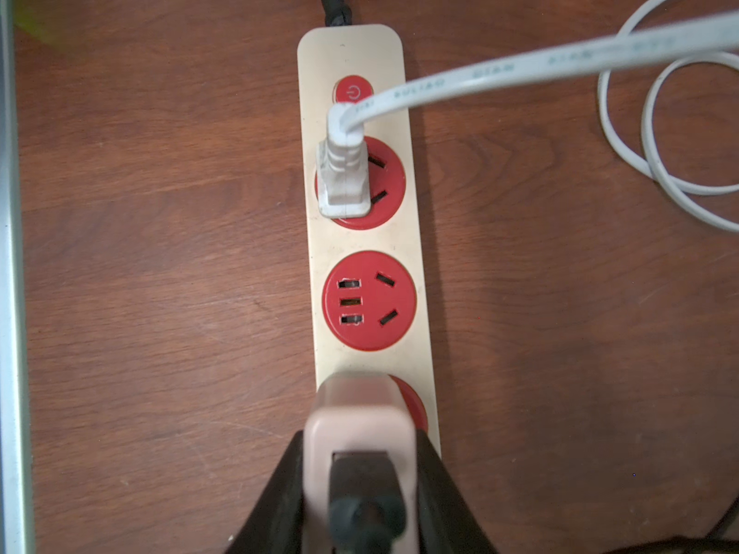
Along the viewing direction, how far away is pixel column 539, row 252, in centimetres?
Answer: about 15 centimetres
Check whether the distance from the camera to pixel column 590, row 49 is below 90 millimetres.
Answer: yes
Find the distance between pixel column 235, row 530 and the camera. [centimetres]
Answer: about 14 centimetres
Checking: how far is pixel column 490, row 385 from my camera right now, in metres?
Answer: about 0.15 metres
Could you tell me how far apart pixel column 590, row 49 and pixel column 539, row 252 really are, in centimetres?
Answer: about 10 centimetres
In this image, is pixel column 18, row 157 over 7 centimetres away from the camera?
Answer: yes
